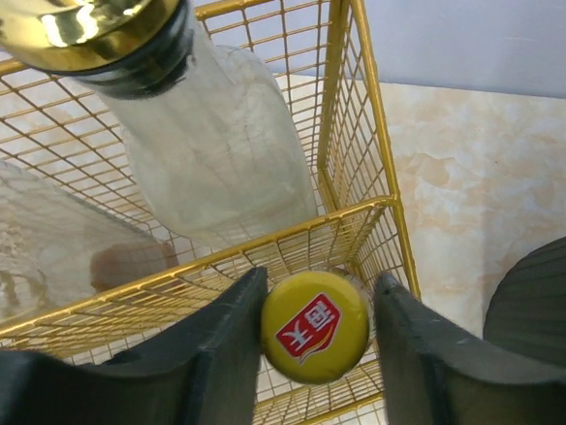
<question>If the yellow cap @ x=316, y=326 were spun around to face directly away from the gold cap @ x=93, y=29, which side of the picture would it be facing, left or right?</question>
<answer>right</answer>
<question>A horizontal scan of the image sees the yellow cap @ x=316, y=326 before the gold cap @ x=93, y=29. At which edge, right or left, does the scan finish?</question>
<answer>left</answer>
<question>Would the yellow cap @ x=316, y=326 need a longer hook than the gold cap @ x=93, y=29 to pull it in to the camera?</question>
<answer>yes</answer>
